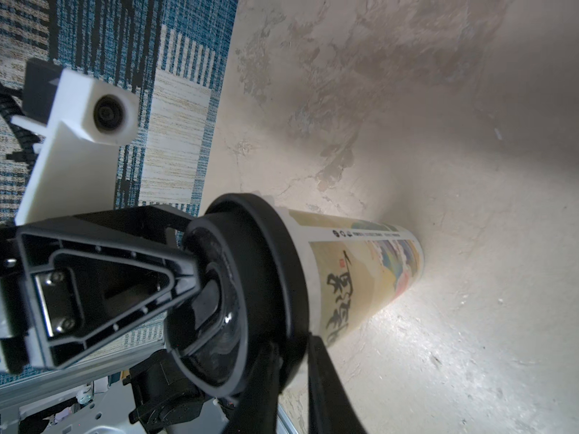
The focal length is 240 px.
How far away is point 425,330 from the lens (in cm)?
21.1

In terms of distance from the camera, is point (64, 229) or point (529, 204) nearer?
point (64, 229)

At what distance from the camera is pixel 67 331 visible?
4.73 inches

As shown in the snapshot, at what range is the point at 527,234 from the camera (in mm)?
164

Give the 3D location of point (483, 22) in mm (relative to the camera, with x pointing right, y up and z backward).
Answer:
(149, 139, -182)

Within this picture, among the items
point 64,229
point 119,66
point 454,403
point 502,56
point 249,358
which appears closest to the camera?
point 249,358

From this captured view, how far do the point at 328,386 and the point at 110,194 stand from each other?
0.173 m

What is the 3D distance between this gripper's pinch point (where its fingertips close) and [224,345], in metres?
0.031

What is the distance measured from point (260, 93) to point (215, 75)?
208mm

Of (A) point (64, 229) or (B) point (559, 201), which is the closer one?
(A) point (64, 229)

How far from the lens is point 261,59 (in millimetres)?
388

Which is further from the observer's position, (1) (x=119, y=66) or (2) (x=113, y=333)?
(1) (x=119, y=66)

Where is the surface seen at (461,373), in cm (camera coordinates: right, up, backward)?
(13.7, -11.6, -19.2)

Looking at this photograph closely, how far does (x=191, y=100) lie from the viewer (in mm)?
522

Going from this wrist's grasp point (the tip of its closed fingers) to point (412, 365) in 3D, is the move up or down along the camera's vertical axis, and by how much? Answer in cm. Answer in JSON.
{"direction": "down", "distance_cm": 7.6}

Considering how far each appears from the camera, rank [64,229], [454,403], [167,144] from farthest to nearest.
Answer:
[167,144] > [454,403] > [64,229]

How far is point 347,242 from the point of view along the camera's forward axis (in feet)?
0.411

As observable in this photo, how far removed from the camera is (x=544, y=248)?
15.9 cm

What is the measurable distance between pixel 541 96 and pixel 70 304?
11.90 inches

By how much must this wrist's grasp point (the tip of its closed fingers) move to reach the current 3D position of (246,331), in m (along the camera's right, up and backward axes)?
(-0.017, 0.013, 0.010)

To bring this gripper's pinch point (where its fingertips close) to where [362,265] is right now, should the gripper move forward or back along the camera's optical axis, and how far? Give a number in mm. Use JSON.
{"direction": "forward", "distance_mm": 31}

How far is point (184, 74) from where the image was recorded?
49.5 cm

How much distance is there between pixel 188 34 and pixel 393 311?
56.1 centimetres

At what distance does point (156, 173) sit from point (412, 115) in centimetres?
51.2

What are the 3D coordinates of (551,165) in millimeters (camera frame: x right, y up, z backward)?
(172, 32, -156)

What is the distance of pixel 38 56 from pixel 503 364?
653mm

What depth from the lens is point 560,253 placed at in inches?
6.03
